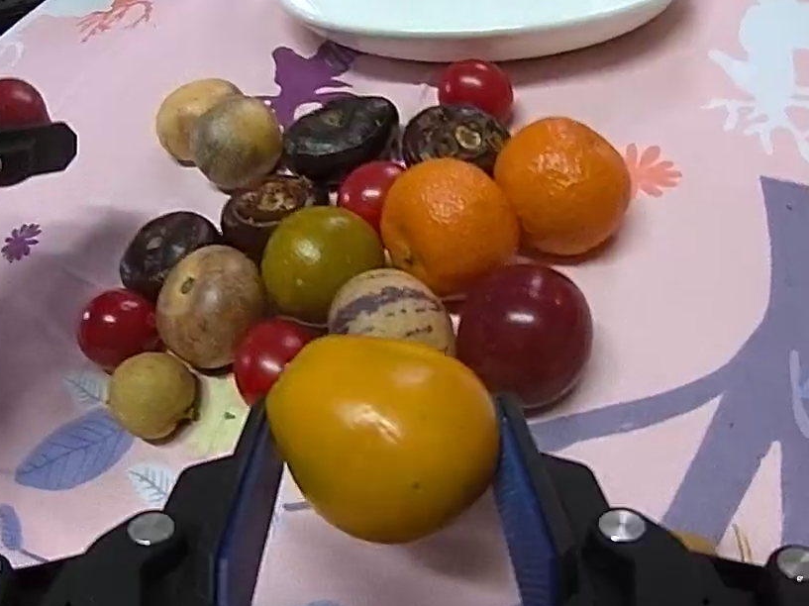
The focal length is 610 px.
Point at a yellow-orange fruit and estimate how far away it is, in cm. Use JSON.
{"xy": [383, 435], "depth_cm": 9.8}
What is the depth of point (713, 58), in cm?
26.5
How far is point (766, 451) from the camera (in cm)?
14.4
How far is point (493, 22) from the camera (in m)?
0.313
